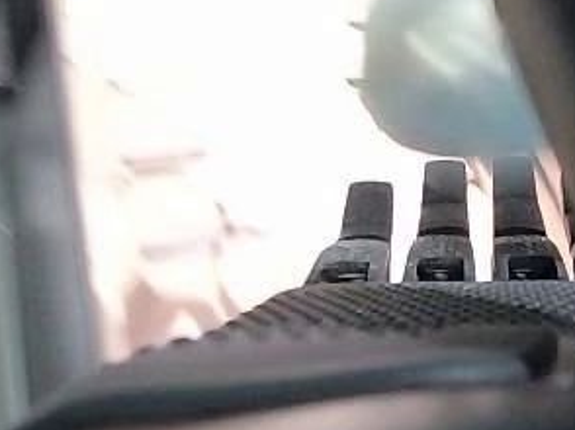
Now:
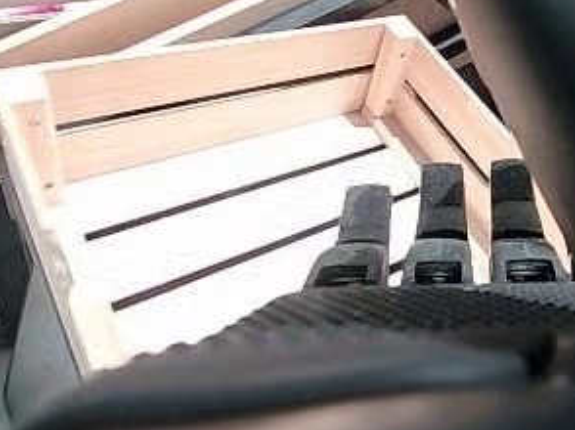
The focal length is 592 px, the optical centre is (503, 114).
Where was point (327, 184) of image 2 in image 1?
[354, 36]
